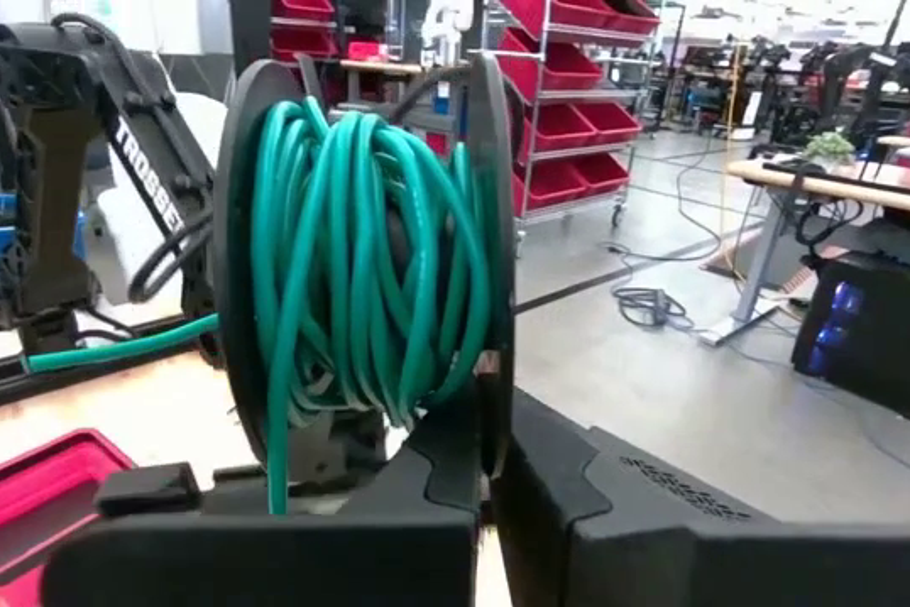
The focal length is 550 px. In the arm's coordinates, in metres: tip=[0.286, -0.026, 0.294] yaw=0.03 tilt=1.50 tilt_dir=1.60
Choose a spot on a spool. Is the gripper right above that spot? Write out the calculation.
Spool: pixel (266, 87)
Where the gripper would land: (484, 400)
Gap right in the image ~ -0.041 m
Gap up in the image ~ 0.014 m
Image right, in the arm's axes = (cos(yaw), sin(yaw)) = (cos(0.03), sin(0.03)) = (1.000, 0.030)
Image up, in the arm's axes = (-sin(yaw), cos(yaw)) = (-0.030, 1.000)
Move = gap right * image right + gap up * image up = -0.041 * (1.000, 0.030) + 0.014 * (-0.030, 1.000) = (-0.041, 0.013) m
New position = tip + move = (0.286, -0.026) + (-0.041, 0.013) = (0.245, -0.013) m
Distance to move = sqrt((-0.041)**2 + 0.013**2) = 0.043 m
Lined up (within 0.02 m)? 0.043 >= 0.02, so no
